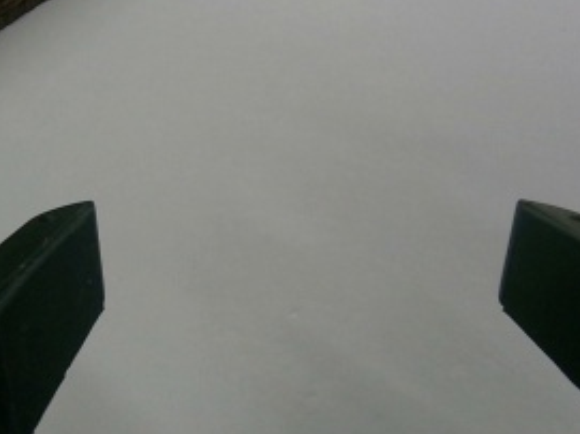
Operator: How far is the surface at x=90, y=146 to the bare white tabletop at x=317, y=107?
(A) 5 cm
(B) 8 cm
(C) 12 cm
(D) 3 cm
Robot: C
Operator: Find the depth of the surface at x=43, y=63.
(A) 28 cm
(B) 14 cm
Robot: A
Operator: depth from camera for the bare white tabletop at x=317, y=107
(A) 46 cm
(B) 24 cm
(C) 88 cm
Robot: B
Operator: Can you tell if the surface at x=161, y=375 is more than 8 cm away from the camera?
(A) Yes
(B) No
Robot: A
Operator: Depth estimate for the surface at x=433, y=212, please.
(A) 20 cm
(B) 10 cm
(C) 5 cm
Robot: A
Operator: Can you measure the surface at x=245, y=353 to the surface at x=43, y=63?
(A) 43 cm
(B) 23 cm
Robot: B
